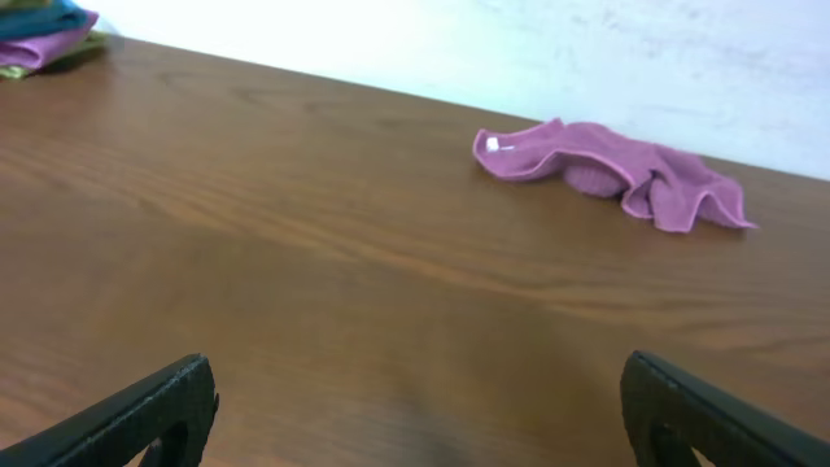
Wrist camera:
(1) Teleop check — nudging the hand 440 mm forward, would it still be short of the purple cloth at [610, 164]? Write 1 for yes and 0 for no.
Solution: 0
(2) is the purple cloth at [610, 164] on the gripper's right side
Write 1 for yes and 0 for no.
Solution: 1
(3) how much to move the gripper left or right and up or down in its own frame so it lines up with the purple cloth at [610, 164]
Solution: right 201 mm, down 44 mm
